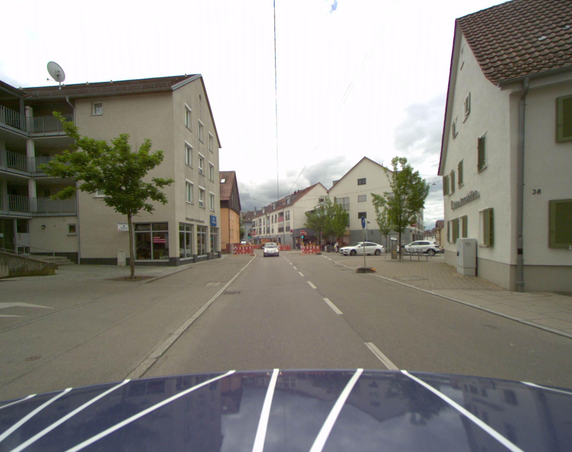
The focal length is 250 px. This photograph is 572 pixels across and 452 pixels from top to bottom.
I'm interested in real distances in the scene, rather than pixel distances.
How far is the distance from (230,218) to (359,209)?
21.1 meters

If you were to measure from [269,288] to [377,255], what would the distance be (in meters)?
20.2

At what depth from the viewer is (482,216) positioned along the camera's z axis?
9.02 meters

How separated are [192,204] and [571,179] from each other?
18.5 meters

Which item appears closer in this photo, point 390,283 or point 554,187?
point 554,187

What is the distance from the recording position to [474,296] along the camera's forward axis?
742 centimetres

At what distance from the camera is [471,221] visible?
1030cm

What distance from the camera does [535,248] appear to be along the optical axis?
21.2 feet

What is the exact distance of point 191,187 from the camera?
18599mm

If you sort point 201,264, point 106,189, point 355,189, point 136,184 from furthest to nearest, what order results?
point 355,189 > point 201,264 > point 136,184 > point 106,189

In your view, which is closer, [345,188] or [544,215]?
[544,215]

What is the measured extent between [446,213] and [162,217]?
17428 mm

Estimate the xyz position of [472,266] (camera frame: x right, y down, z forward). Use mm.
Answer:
(6795, 1496, 9245)

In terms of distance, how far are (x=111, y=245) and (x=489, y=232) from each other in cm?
1950

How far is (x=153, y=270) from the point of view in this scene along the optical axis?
14.2 m

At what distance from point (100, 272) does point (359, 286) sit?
13677 millimetres

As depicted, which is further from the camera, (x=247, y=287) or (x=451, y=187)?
(x=451, y=187)

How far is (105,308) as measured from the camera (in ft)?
20.4

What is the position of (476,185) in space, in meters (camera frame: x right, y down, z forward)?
(7.05, -1.47, 9.67)

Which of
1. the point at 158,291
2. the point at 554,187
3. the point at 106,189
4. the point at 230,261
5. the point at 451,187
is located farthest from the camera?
the point at 230,261

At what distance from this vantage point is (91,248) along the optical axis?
1591 cm

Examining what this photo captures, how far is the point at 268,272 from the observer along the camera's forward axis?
13.5m

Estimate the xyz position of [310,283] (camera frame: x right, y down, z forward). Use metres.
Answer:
(1.04, 2.51, 10.63)
